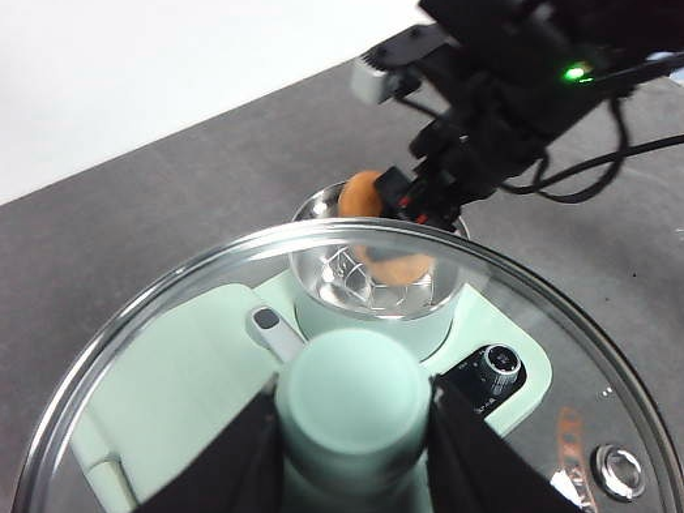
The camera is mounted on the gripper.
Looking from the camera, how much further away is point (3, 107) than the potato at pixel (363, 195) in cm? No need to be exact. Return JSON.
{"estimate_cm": 16}
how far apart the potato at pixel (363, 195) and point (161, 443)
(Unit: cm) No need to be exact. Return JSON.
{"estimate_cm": 24}
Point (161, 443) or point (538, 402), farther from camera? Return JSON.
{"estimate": "point (538, 402)"}
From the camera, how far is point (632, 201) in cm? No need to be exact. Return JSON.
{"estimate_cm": 73}
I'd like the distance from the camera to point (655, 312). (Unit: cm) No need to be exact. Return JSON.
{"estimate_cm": 63}
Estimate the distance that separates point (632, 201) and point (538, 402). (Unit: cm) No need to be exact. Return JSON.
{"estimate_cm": 36}
